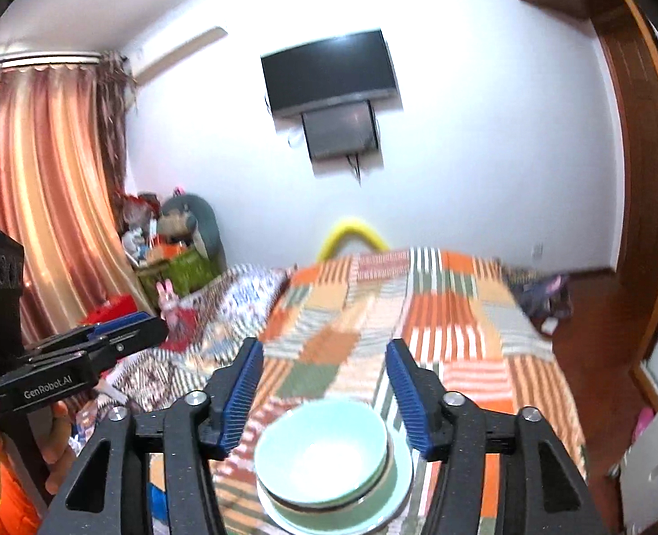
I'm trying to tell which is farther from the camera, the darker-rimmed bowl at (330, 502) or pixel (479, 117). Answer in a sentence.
Pixel (479, 117), it's more distant.

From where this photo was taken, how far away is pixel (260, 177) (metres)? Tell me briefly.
Looks like 1.65 metres.

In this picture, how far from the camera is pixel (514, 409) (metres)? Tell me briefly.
0.29 metres or so.

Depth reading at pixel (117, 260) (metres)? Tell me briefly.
Looks like 1.44 metres.

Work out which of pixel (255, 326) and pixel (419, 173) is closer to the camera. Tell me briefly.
pixel (255, 326)

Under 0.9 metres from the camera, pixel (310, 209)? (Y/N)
N

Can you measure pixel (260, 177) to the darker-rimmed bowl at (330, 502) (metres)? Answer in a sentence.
My estimate is 1.72 metres.

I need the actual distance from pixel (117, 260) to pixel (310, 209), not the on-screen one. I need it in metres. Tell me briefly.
Roughly 1.33 metres.

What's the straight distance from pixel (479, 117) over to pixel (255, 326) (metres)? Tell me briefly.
~1.57 metres

